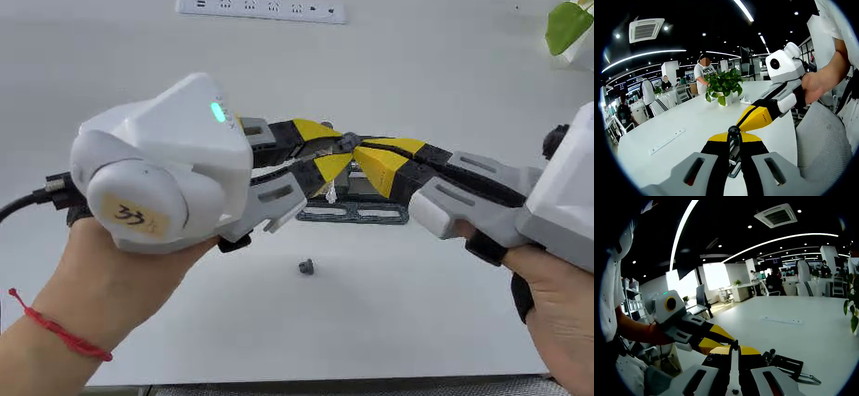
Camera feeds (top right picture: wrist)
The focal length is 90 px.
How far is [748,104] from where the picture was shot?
27.15 inches

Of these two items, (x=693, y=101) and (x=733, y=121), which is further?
(x=693, y=101)

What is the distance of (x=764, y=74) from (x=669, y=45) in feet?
15.629

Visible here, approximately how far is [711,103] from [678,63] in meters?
5.772

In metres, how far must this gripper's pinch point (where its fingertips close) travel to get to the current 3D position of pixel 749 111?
0.046

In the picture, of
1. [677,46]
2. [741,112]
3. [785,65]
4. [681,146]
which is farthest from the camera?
[677,46]

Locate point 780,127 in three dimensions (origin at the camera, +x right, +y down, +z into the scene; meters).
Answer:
(0.240, 0.158, 0.358)

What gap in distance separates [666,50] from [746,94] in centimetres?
397.7

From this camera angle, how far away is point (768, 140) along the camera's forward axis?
302 mm

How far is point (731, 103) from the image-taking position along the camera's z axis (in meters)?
0.760

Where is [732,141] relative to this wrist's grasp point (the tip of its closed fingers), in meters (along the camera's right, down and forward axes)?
(-0.006, 0.112, 0.174)

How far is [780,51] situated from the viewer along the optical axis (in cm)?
13.2

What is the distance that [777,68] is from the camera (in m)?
0.149

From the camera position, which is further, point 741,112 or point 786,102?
point 741,112

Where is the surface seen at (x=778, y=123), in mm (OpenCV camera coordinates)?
(245, 147, 392)

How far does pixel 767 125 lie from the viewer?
398mm

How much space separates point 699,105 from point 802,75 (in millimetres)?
864

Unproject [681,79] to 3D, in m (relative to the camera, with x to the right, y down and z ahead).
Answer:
(-2.247, -0.695, 3.221)

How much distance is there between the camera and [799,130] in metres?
0.272

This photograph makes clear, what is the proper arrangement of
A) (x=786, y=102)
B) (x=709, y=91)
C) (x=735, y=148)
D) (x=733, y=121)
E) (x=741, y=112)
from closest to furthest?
(x=786, y=102) → (x=735, y=148) → (x=733, y=121) → (x=741, y=112) → (x=709, y=91)

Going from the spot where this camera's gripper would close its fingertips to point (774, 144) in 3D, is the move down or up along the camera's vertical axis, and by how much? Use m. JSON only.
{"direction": "down", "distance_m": 0.135}

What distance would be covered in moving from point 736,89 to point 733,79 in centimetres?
9.6

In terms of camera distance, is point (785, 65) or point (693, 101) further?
point (693, 101)

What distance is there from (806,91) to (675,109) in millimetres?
1038

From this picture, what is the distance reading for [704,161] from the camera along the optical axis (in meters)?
0.048

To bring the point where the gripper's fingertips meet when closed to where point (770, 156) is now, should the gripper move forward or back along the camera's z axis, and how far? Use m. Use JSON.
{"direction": "back", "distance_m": 0.064}

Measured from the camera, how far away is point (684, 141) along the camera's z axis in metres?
0.345
